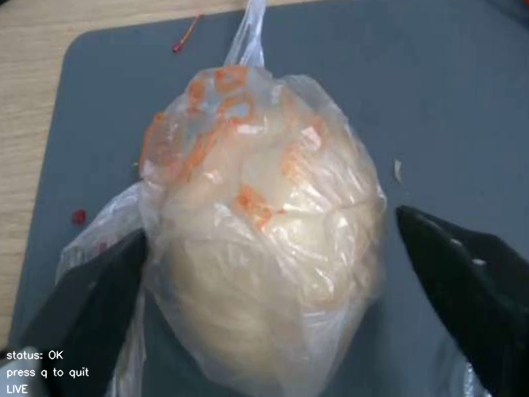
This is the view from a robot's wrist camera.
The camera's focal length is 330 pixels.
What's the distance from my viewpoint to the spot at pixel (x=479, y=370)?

9.0 cm

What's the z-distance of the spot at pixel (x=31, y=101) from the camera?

18.7 cm

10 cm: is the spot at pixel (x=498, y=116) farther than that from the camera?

yes

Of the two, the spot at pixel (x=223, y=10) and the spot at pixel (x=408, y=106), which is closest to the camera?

the spot at pixel (x=408, y=106)

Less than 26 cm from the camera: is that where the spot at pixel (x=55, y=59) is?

yes

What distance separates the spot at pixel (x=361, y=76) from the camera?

18.4 cm

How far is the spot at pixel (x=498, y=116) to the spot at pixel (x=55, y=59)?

25.5 cm

